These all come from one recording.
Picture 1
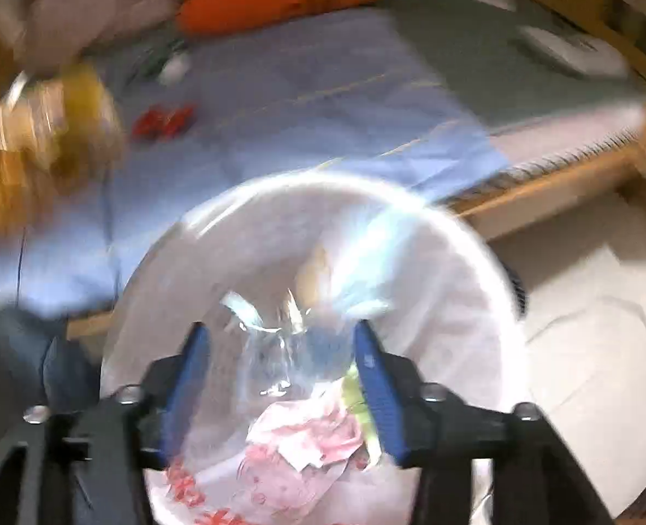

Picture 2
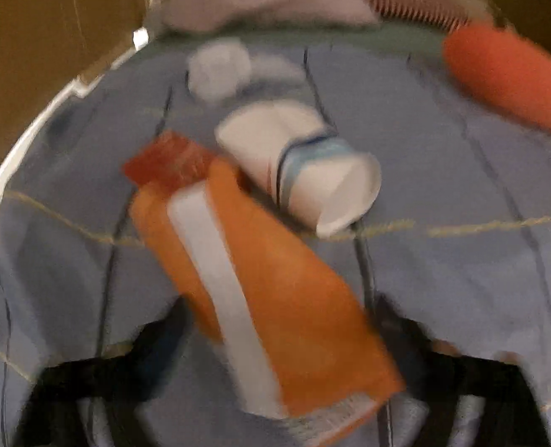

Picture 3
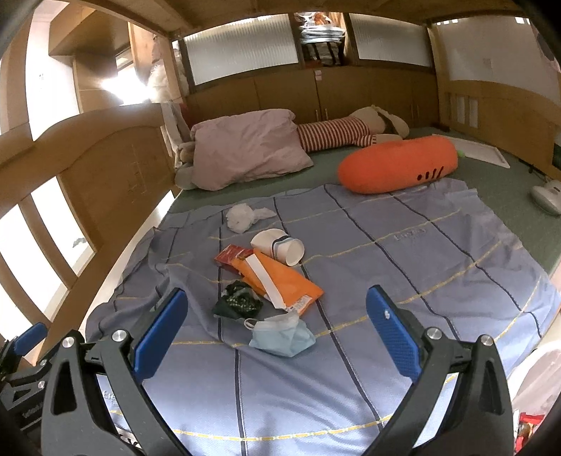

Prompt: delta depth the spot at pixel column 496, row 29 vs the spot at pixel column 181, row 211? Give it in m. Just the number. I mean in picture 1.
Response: 0.256

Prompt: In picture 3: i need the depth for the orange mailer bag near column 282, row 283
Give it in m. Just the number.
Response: 0.345

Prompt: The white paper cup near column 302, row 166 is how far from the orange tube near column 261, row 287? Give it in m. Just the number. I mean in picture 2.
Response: 0.063

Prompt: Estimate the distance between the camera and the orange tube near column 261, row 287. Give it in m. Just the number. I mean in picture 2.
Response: 0.103

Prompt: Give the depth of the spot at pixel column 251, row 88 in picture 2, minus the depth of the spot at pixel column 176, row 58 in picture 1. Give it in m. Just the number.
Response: -0.223

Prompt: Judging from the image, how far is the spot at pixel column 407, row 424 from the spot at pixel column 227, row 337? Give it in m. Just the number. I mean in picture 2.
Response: 0.106

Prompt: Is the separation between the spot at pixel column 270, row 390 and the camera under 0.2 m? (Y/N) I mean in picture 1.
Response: N

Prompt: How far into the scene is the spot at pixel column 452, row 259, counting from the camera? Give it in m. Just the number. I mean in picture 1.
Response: 0.218

